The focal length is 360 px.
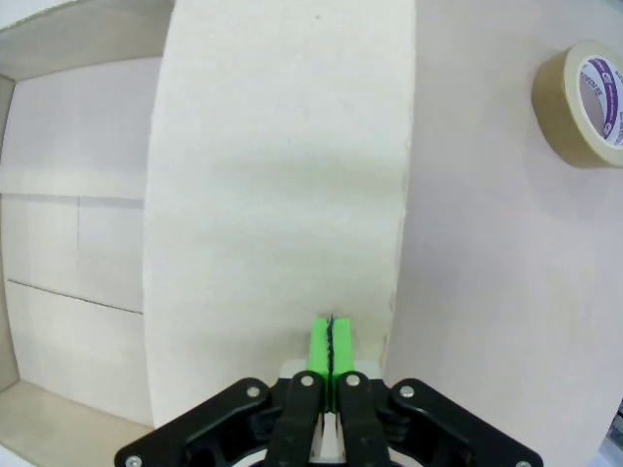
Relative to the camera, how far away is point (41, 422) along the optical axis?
0.257 meters

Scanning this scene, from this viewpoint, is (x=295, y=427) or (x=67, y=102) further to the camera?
(x=67, y=102)

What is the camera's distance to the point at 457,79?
0.267m

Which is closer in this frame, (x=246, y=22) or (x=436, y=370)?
(x=246, y=22)

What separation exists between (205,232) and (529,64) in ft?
1.026

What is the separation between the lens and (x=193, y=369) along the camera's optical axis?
0.568 feet

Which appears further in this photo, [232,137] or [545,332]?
[545,332]

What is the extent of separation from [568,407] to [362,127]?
364mm

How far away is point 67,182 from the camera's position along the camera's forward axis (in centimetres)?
28.1

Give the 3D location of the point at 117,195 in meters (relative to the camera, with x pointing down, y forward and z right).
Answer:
(-0.035, 0.279, -0.168)

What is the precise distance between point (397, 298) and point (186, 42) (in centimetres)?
23.4

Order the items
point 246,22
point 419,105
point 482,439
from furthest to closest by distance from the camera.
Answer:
point 419,105
point 246,22
point 482,439

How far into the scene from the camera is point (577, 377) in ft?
0.906

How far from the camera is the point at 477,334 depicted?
0.912 ft

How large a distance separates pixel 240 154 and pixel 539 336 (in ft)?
0.990

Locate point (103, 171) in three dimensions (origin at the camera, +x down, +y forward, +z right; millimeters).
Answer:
(-57, 279, -184)

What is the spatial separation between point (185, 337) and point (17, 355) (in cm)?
31.8

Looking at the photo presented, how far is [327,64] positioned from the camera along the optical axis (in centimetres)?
15.7

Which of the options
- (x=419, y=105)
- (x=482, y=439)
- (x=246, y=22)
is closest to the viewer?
(x=482, y=439)

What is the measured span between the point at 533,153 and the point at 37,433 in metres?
0.543

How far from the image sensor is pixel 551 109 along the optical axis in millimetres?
234

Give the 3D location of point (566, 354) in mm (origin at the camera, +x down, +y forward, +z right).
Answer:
(117, 276, 254)

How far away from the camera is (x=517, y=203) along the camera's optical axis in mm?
271
